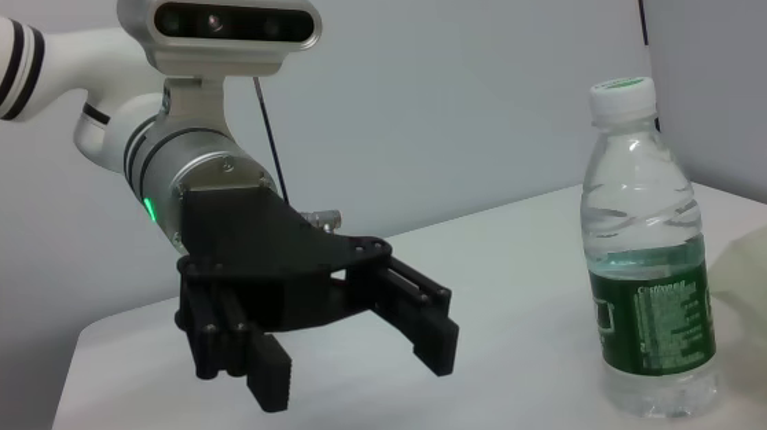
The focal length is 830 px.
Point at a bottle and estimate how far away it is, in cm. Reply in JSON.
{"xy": [641, 213], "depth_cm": 41.4}
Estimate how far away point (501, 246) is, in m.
0.744
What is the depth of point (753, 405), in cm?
43.4
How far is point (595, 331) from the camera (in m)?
0.549
